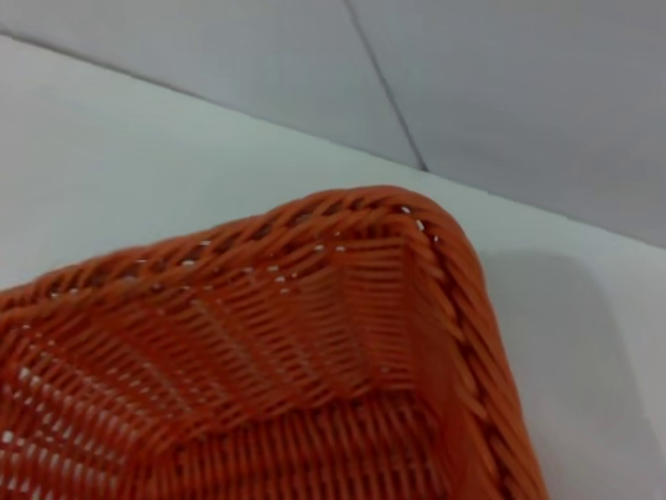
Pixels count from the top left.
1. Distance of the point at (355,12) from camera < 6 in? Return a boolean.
False
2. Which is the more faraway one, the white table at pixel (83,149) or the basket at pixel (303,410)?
white table
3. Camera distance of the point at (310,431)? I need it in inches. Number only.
14.6
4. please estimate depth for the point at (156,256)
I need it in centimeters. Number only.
32.2
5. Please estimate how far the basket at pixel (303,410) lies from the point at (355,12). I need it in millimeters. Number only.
194
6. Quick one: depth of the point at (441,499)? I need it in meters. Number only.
0.329
